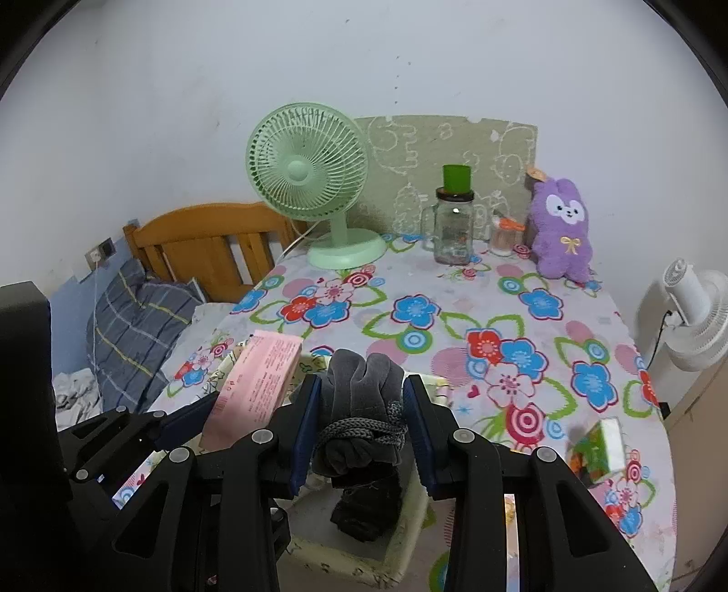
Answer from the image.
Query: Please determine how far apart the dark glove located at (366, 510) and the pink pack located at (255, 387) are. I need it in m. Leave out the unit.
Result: 0.130
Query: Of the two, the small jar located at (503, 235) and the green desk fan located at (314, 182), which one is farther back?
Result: small jar
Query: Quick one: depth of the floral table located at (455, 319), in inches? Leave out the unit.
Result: 15.7
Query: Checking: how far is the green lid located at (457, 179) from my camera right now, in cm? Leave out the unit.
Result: 43.1
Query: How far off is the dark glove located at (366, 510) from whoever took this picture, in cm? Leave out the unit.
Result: 17.7
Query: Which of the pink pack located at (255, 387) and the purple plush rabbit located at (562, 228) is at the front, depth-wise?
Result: pink pack
